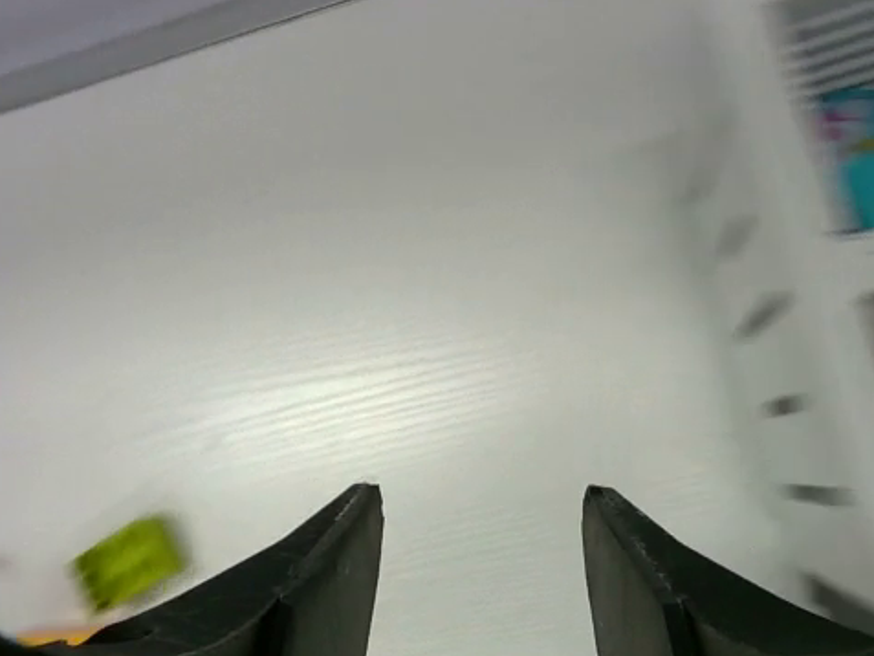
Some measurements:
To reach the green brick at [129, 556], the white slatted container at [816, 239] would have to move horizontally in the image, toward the left.
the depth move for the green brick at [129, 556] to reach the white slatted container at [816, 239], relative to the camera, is closer
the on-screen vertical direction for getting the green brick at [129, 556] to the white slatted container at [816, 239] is up
